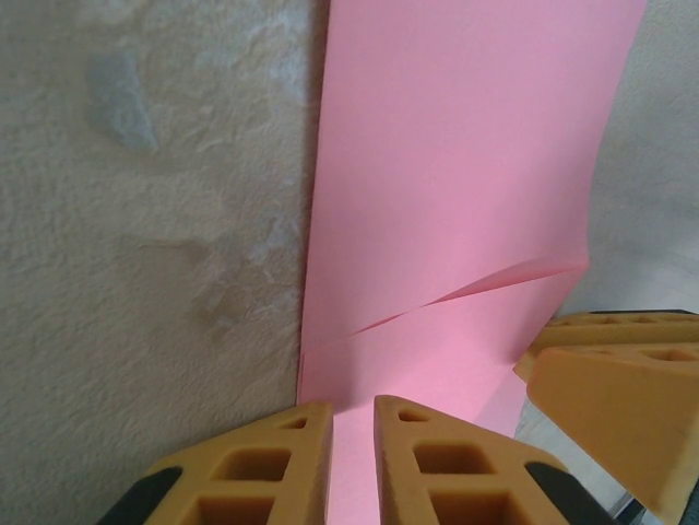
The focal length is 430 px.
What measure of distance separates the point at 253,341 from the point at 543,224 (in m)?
0.09

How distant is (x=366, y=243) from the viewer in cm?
8.2

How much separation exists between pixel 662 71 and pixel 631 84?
0.74 inches

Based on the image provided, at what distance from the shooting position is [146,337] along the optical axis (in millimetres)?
63

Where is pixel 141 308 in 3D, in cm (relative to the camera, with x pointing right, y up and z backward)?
(-2.9, -0.7, -6.1)

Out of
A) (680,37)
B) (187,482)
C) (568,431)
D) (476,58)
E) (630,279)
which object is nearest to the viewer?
(187,482)

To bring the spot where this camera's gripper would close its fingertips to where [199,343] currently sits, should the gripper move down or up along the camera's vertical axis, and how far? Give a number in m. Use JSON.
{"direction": "up", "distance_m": 0.021}

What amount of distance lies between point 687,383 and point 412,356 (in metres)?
0.06

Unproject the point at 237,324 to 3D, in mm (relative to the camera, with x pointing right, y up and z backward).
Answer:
(-18, -11, -71)

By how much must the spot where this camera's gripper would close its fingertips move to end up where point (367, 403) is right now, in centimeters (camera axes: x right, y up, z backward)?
(0.5, 0.0, -0.7)

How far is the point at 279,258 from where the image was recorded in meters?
0.07

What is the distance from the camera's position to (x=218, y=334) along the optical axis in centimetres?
7.0

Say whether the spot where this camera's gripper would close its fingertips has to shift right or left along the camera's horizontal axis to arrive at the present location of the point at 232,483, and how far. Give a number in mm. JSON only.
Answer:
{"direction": "left", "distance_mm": 17}

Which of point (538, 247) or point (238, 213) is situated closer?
point (238, 213)

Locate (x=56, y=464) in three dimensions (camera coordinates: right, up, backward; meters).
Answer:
(-0.042, -0.030, -0.061)

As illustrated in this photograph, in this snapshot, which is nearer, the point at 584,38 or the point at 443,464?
the point at 443,464

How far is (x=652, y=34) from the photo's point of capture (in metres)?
0.12

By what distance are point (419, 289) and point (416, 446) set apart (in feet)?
0.12

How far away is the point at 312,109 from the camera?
0.214ft

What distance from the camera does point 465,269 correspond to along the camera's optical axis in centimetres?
10.5

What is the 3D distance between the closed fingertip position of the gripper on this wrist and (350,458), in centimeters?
1.9

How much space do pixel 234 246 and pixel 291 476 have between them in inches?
1.38

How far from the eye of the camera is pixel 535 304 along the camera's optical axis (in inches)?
5.32

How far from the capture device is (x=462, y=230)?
0.10m

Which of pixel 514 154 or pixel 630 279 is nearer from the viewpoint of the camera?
pixel 514 154

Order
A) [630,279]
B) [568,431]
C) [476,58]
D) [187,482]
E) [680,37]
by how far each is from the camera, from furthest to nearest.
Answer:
[630,279] > [680,37] > [568,431] > [476,58] > [187,482]

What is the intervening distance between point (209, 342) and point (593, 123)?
115 mm
